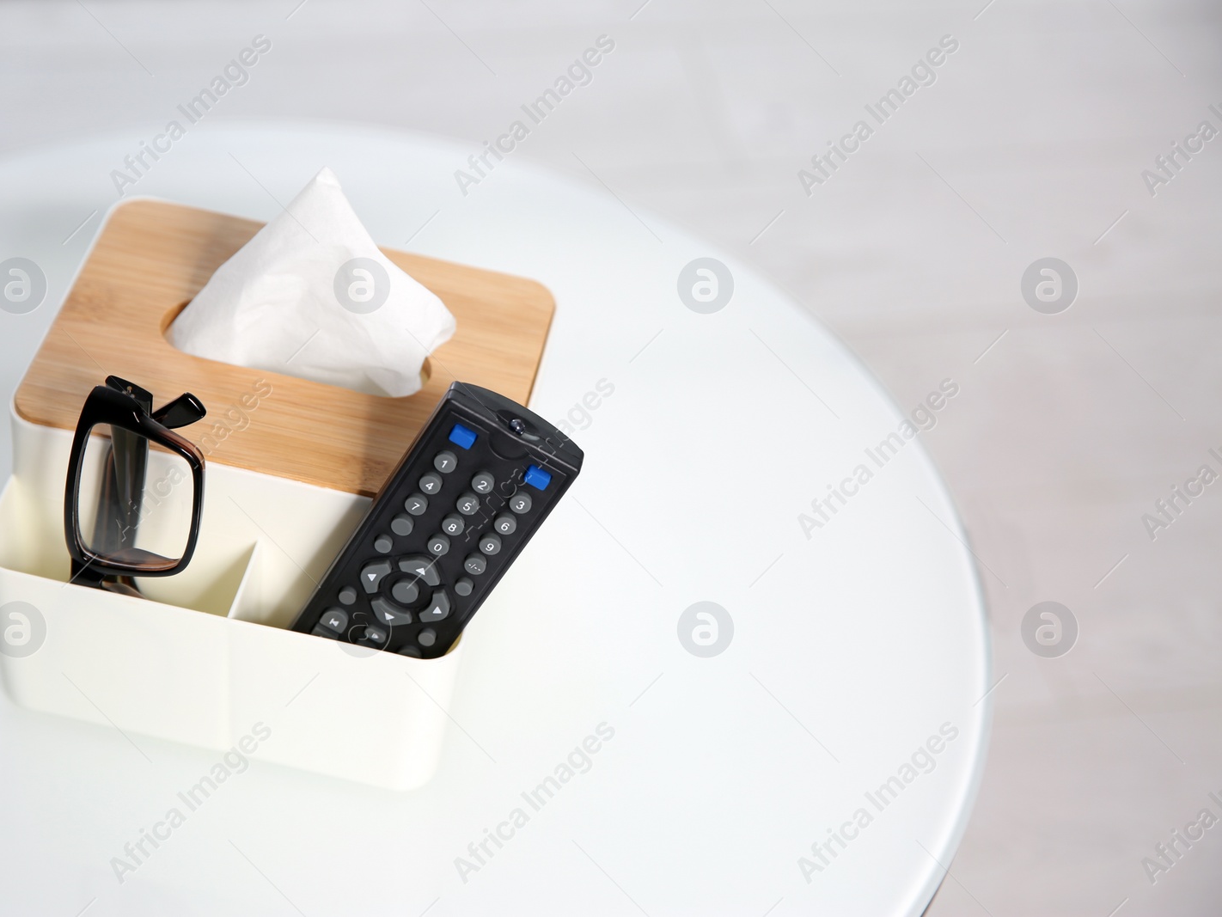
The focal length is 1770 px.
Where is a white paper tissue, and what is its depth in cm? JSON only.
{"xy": [316, 302], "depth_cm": 66.9}
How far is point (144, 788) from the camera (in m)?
0.629
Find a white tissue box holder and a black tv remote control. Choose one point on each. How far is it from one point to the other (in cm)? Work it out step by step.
White tissue box holder: at (245, 522), depth ≈ 63.6 cm
Black tv remote control: at (444, 525), depth ≈ 61.2 cm
Offset in the image plane ≈ 7.3 cm
Depth offset = 63.6 - 61.2 = 2.4 cm
Total distance = sqrt(offset in the image plane^2 + depth offset^2) = sqrt(7.3^2 + 2.4^2) = 7.7 cm
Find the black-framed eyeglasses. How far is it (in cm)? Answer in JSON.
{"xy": [132, 488], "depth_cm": 62.1}
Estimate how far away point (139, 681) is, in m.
0.625
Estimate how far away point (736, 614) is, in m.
0.706
